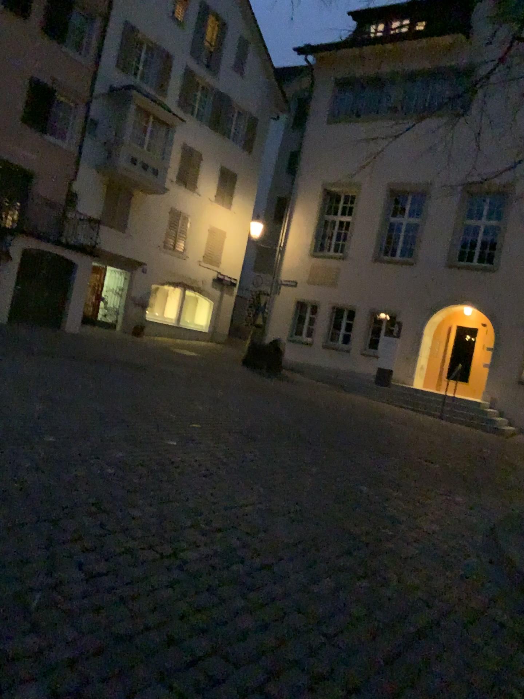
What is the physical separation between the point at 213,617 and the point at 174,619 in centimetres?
17

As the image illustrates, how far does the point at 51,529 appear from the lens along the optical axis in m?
3.09

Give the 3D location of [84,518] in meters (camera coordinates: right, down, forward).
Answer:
(-1.01, 1.01, 3.33)

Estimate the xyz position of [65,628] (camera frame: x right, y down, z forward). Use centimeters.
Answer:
(-74, 109, 220)

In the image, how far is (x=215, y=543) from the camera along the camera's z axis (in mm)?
3381

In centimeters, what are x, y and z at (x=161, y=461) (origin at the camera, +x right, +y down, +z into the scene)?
(-85, 101, 492)

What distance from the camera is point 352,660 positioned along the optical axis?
2391 mm

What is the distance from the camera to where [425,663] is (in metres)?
2.49

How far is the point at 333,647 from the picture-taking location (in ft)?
8.11

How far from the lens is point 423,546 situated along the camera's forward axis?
13.6 feet

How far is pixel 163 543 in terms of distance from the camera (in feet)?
10.6

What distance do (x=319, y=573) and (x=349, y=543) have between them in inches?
26.8

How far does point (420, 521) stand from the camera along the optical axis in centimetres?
480

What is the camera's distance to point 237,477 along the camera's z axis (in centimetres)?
495
